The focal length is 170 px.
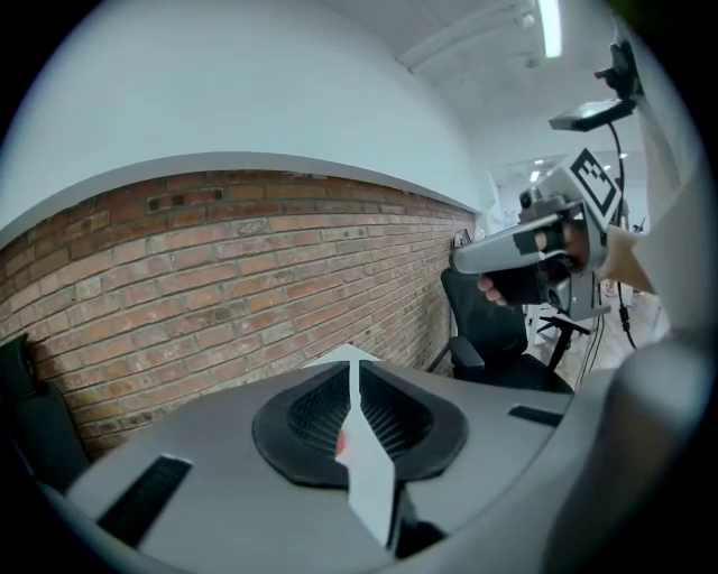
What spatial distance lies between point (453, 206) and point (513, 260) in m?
1.89

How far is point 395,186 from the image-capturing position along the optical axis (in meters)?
0.79

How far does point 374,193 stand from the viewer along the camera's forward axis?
770 millimetres

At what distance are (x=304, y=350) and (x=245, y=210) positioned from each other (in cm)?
50.0

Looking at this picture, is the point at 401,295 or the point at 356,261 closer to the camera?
the point at 356,261

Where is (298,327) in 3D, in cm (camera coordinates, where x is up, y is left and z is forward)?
(-15.6, 20.1, 55.1)

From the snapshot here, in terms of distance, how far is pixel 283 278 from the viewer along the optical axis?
0.52m

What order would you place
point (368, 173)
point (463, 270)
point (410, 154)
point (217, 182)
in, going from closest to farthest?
point (463, 270)
point (217, 182)
point (368, 173)
point (410, 154)

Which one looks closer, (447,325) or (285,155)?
(285,155)

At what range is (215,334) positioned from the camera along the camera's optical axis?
0.38 metres

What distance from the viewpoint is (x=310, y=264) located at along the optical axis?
0.58m

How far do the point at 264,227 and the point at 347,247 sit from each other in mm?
324

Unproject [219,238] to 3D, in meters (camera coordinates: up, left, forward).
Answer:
(0.124, 0.385, 0.386)

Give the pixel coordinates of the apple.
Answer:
[340,443]

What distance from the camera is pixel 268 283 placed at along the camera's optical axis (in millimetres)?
486

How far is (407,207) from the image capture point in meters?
0.97

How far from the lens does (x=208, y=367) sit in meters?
0.36

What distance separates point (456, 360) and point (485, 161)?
3.12 meters
